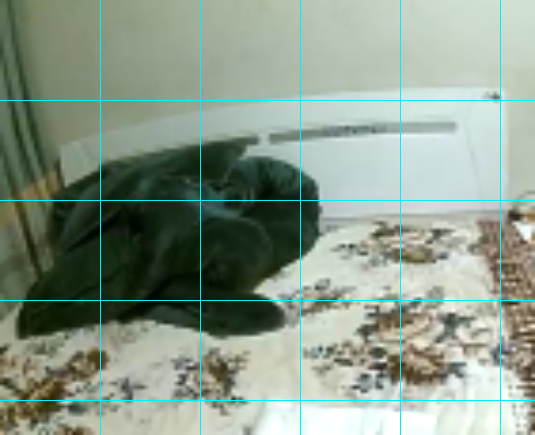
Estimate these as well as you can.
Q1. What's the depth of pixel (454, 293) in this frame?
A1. around 4.1 feet

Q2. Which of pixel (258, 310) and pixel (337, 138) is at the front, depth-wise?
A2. pixel (258, 310)

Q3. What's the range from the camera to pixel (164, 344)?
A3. around 4.0 feet

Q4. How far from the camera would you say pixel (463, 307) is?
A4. around 3.8 feet

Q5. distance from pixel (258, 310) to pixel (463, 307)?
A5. around 1.7 feet

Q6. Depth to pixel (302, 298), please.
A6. around 4.4 feet

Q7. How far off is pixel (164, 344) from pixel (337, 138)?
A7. around 3.3 feet

